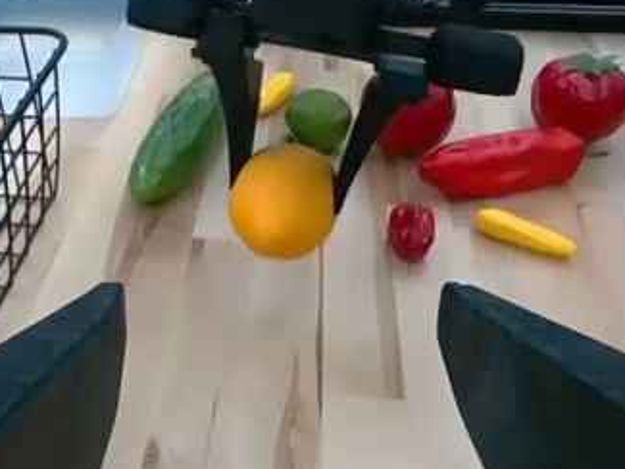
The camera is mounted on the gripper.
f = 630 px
the green lime-like fruit at (320, 110) horizontal side vs hand: right
fingertip-to-green cucumber at (187, 127) lateral offset (inches; count right as positive): -1.6
remaining stroke from the fingertips to the green cucumber at (187, 127) (inches): 14.0
end effector to the green lime-like fruit at (320, 110) axial (inches): 14.7
